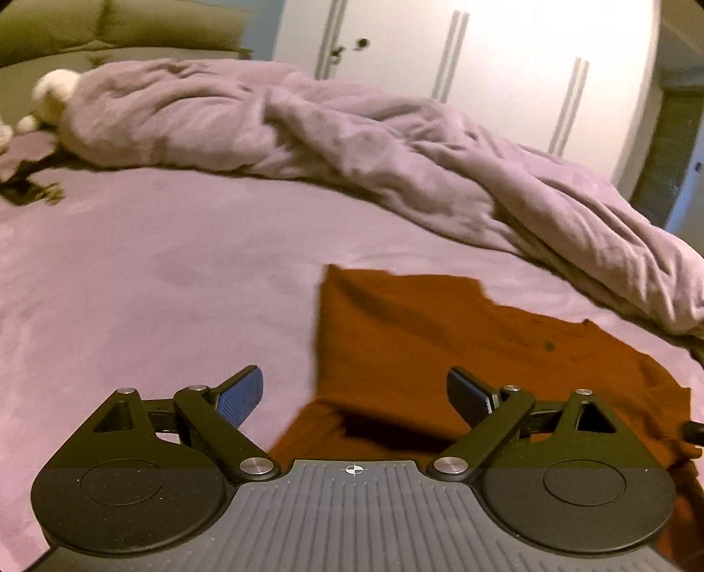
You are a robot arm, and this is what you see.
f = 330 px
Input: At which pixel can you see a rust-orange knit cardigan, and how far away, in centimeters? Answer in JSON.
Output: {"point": [440, 335], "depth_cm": 27.8}
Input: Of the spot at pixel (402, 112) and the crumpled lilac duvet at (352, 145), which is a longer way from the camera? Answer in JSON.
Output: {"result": "spot at pixel (402, 112)"}
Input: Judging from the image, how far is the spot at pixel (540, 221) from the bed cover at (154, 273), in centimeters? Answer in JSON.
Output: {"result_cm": 54.6}
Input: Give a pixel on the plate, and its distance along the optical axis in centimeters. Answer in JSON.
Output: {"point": null, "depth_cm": null}
